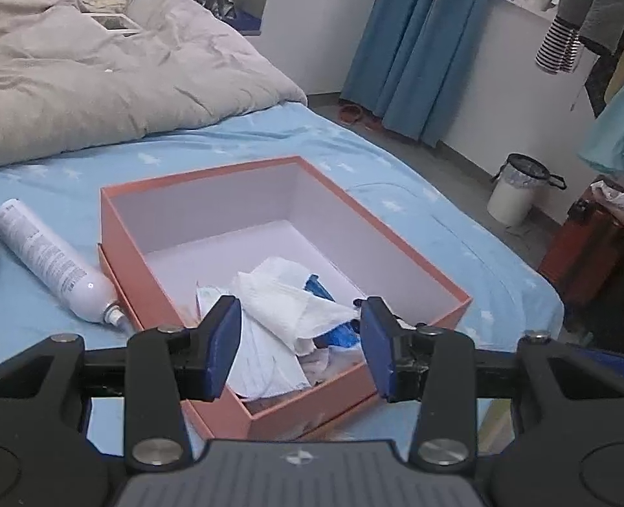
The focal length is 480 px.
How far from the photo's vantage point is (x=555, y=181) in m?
2.057

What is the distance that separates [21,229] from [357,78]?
92.59 inches

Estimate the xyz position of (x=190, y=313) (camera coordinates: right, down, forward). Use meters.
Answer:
(-0.148, 0.076, 0.580)

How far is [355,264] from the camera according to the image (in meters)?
0.676

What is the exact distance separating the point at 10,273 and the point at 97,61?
0.582 m

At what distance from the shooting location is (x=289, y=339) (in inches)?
20.27

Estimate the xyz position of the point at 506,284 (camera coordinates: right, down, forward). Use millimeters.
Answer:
(338, 61, 798)

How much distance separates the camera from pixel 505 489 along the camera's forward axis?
0.176 ft

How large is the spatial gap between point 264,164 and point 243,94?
0.427 meters

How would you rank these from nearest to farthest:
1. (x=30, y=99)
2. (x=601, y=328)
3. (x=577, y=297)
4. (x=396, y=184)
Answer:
(x=30, y=99), (x=396, y=184), (x=601, y=328), (x=577, y=297)

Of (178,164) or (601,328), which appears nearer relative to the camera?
(178,164)

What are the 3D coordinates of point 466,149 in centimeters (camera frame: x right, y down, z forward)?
(83.3, -54.4, 247.1)

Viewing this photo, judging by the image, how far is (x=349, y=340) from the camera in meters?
0.508

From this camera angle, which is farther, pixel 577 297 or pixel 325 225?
pixel 577 297

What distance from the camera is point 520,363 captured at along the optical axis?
91 millimetres

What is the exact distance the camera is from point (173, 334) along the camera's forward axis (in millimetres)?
102

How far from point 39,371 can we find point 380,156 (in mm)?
1022

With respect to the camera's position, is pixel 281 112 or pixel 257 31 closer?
pixel 281 112

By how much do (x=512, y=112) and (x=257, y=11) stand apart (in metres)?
1.335

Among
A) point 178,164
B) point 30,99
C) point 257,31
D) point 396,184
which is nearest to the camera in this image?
point 30,99

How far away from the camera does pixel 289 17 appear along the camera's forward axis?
2034 millimetres

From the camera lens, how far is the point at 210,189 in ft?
2.101

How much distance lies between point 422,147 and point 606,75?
1480mm
